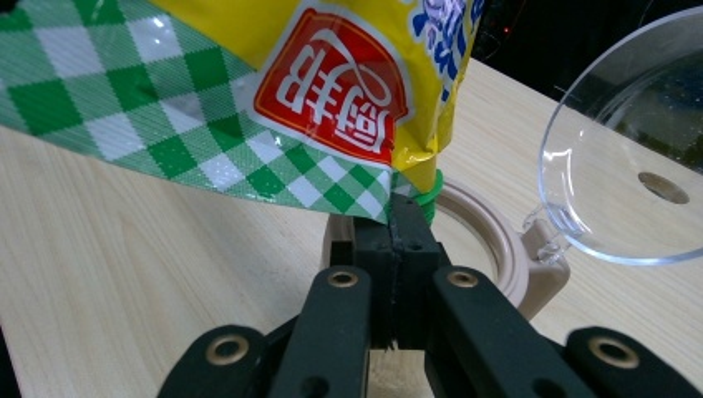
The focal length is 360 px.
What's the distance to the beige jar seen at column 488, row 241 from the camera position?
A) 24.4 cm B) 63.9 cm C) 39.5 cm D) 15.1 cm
D)
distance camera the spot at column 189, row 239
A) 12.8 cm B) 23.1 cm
B)
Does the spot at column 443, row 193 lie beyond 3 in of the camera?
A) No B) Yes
B)
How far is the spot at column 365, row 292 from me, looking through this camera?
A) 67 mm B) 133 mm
A)
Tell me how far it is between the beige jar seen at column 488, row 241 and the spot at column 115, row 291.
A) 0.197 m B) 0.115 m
A)
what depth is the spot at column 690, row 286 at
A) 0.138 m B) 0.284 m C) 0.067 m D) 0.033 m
B)
